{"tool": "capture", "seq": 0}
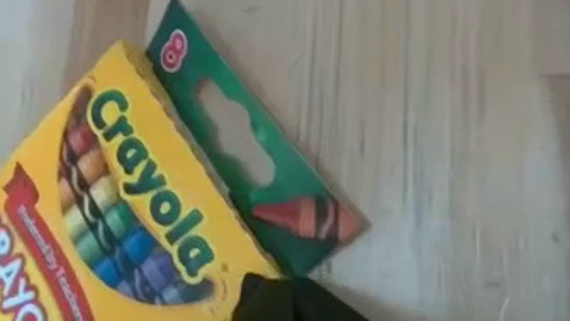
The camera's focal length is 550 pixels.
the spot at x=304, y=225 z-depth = 11.2 centimeters
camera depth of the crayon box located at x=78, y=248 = 12.7 centimeters
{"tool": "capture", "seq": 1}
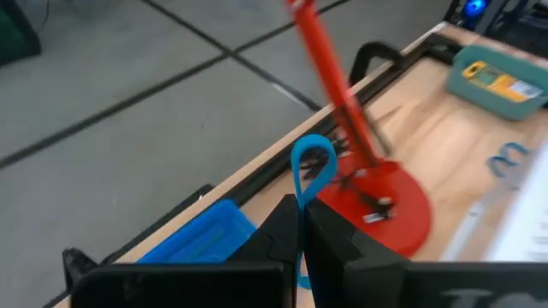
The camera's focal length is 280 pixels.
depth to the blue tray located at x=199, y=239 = 29.3 centimeters
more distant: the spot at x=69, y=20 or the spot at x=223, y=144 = the spot at x=69, y=20
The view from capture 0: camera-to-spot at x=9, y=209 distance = 13.8 centimeters
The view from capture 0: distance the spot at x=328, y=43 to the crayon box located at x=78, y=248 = 7.4 centimeters
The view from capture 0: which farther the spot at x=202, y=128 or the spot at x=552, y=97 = the spot at x=202, y=128
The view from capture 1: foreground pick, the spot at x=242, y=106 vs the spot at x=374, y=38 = the spot at x=242, y=106
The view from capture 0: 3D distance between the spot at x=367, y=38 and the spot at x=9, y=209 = 9.9 centimeters
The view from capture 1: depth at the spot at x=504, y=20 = 210.6 centimeters
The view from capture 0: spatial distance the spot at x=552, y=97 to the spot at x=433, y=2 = 2.9 centimeters
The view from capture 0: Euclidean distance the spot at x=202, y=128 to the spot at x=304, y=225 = 3.4 centimeters
